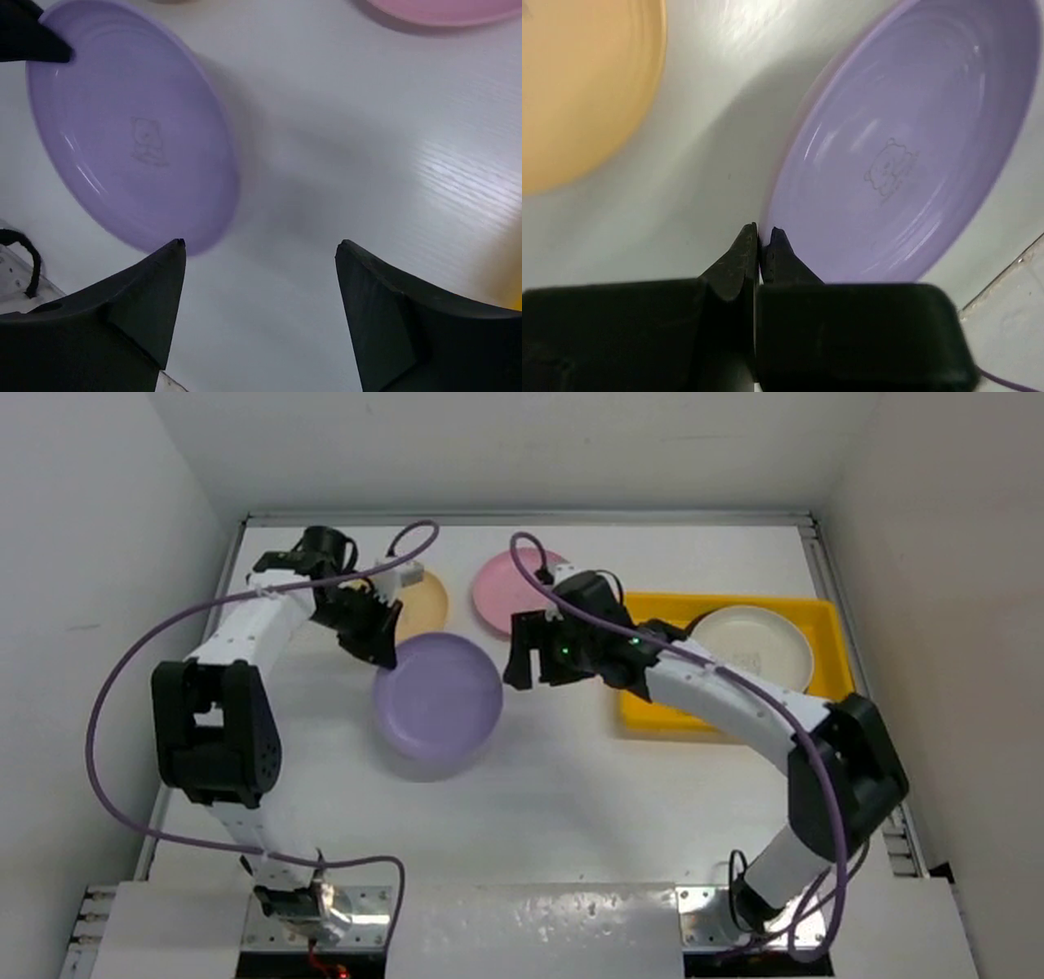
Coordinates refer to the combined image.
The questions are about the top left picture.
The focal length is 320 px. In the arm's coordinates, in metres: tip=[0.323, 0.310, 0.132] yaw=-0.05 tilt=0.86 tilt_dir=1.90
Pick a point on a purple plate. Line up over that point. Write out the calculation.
Purple plate: pixel (130, 139)
Going straight down, the gripper lands at: (327, 212)
Gap right in the picture ≈ -0.143 m
Gap up in the picture ≈ 0.062 m
Picture right, in the arm's axes = (cos(yaw), sin(yaw)) = (cos(-0.05), sin(-0.05)) = (0.999, -0.050)
Picture up, in the arm's axes = (-sin(yaw), cos(yaw)) = (0.050, 0.999)
Move = gap right * picture right + gap up * picture up = -0.143 * (0.999, -0.050) + 0.062 * (0.050, 0.999) = (-0.140, 0.069) m
New position = tip + move = (0.323, 0.310) + (-0.140, 0.069) = (0.183, 0.379) m
Length of the move = sqrt((-0.140)^2 + 0.069^2) = 0.156 m
Already lined up (within 0.02 m)? 0.156 >= 0.02, so no
